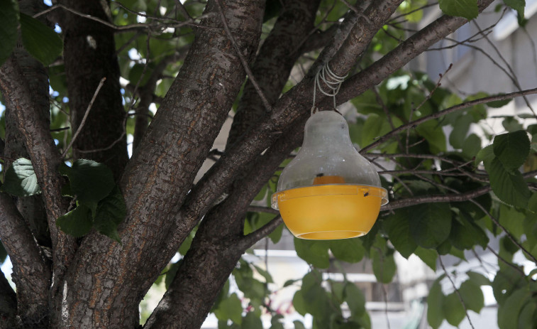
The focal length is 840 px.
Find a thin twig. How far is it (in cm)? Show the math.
Position in the image: (125, 27)
Edge pixels: (33, 15), (205, 27)
Size in pixels = √((205 - 33)² + (27 - 15)²) = 172 px
Physical size ≈ 25.5 cm
Depth = focal length × physical size / size in pixels = 840 × 25.5 / 172 = 124.5 cm
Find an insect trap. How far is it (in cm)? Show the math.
Position in the image: (328, 180)
Edge pixels: (325, 65), (330, 239)
Size in pixels = √((330 - 325)² + (239 - 65)²) = 174 px
Physical size ≈ 24.5 cm
Depth = focal length × physical size / size in pixels = 840 × 24.5 / 174 = 118.3 cm
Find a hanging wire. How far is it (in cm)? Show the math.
Position in the image: (328, 82)
Edge pixels: (312, 114), (332, 71)
Size in pixels = √((332 - 312)² + (114 - 71)²) = 47 px
Physical size ≈ 7.3 cm
Depth = focal length × physical size / size in pixels = 840 × 7.3 / 47 = 130.5 cm
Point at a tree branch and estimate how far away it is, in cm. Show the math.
Position in the image: (436, 198)
Edge pixels: (381, 208), (490, 190)
Size in pixels = √((490 - 381)² + (208 - 190)²) = 110 px
Physical size ≈ 19.3 cm
Depth = focal length × physical size / size in pixels = 840 × 19.3 / 110 = 147.4 cm
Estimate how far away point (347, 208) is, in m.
1.163
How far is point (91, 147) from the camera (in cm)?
154.8
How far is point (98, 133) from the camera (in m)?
1.561
